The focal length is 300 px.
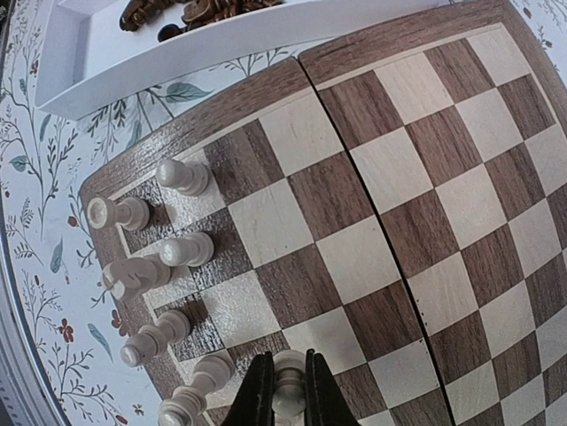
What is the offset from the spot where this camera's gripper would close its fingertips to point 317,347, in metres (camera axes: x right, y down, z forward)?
(0.013, 0.009, 0.033)

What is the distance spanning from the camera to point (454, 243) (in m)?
0.120

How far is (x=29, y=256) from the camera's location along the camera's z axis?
18.5 centimetres

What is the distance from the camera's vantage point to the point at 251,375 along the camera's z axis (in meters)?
0.075

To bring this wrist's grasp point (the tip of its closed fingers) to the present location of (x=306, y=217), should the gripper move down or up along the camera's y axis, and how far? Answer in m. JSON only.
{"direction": "up", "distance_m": 0.049}

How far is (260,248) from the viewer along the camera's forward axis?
132 millimetres

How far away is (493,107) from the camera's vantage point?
0.389 feet

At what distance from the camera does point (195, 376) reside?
4.64 inches

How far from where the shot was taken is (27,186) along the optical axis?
0.188 m

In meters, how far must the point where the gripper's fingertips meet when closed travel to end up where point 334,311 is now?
0.040

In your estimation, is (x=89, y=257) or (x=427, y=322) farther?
(x=89, y=257)

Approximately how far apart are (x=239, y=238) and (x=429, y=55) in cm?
12.7

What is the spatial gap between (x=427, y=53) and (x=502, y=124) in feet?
0.167

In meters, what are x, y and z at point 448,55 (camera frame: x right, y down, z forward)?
(0.082, -0.077, 0.122)

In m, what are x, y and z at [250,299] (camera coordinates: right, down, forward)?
(-0.016, 0.040, 0.132)

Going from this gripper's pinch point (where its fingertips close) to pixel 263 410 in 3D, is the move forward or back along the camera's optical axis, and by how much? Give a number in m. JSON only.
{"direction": "back", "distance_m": 0.032}

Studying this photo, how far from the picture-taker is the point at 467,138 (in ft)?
0.395

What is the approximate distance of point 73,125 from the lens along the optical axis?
182 millimetres

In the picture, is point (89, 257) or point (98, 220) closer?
point (98, 220)

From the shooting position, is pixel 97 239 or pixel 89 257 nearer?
pixel 97 239

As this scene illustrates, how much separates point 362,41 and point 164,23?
137 mm

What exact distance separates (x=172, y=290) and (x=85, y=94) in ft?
0.440

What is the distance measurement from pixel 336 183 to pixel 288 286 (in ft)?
0.161

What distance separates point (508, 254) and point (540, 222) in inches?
1.04

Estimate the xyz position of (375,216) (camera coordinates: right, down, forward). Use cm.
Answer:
(3.8, 0.3, 12.5)
